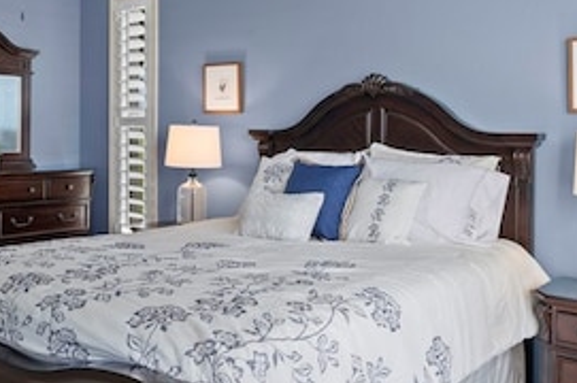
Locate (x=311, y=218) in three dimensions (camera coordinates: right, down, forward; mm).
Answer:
(106, 120, 3314)

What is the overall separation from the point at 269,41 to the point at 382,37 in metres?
0.87

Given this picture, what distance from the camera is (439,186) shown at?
10.6 feet

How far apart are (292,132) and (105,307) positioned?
7.72 feet

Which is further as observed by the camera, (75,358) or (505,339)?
(505,339)

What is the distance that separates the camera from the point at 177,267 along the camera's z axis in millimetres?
2525

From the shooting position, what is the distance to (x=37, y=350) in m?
2.07

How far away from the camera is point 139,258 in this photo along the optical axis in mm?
2662

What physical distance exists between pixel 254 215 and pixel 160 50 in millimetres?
2171

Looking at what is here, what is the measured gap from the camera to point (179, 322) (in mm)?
1823

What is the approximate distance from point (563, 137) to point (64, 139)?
4.05m

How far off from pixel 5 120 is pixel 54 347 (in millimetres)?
3709

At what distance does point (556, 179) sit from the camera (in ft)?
10.7

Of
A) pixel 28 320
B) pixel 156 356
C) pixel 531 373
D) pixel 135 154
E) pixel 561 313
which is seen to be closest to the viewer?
pixel 156 356

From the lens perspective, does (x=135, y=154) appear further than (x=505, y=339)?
Yes

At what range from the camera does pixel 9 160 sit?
5.28 meters

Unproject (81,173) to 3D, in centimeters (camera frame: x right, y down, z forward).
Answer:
(-167, -15, 537)

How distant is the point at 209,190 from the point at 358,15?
1.66 meters

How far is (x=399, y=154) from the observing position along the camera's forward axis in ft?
11.7

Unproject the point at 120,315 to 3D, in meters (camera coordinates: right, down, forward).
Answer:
(-0.47, 0.34, 1.91)

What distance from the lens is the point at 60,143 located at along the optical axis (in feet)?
18.6

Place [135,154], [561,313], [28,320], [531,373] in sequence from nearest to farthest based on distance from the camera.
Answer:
[28,320] → [561,313] → [531,373] → [135,154]
